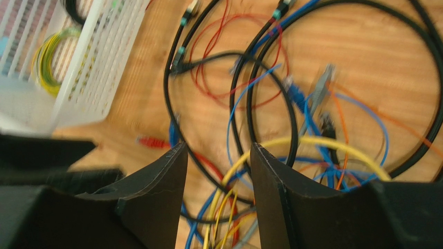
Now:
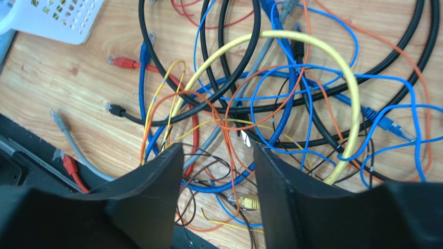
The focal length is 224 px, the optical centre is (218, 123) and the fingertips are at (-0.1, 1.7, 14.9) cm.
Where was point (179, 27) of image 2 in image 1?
[203, 105]
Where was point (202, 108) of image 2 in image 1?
[237, 197]
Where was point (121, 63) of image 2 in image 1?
[151, 143]
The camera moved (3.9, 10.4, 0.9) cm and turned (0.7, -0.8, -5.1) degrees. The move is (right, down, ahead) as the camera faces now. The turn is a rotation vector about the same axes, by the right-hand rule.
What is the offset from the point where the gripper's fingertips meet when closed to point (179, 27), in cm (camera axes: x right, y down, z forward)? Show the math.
Same point in image 1: (203, 105)
Lens distortion: small
Without the rotation = (203, 105) rotated by (-0.7, 0.8, 5.1) degrees = (208, 107)
Parallax in y = 107 - 27 = 80 px
Pixels from centre = 107 - 123 = -16 px
Depth = (focal length * move down - pixels from centre * move ahead) / parallax = (224 * 10.4 - (-16) * 0.9) / 80 = (2329.6 - (-14.4)) / 80 = 2344 / 80 = 29.3 cm
Right of the camera: about -5.1 cm
Down from the camera: about -12.7 cm
From the fingertips = (right, down, depth) - fingertips = (-5.1, -12.7, 29.3) - (-0.1, 1.7, 14.9) = (-5.0, -14.4, 14.4) cm
Is that point where the fingertips would close? no
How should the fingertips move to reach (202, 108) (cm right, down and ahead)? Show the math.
Same point in image 1: (237, 197)
Lens distortion: small
Without the rotation = (237, 197) rotated by (-0.7, 0.8, 5.1) degrees = (233, 202)
Parallax in y = 202 - 108 = 94 px
Pixels from centre = 202 - 123 = 79 px
Depth = (focal length * move down - pixels from centre * move ahead) / parallax = (224 * 10.4 - 79 * 0.9) / 94 = (2329.6 - 71.1) / 94 = 2258.5 / 94 = 24.0 cm
Right of the camera = (x - centre x) * depth / focal length = (202 - 218) * 24.0 / 224 = -1.7 cm
Down from the camera = (y - centre y) * depth / focal length = (108 - 123) * 24.0 / 224 = -1.6 cm
From the fingertips = (right, down, depth) - fingertips = (-1.7, -1.6, 24.0) - (-0.1, 1.7, 14.9) = (-1.6, -3.3, 9.1) cm
Is that point where the fingertips would close? no
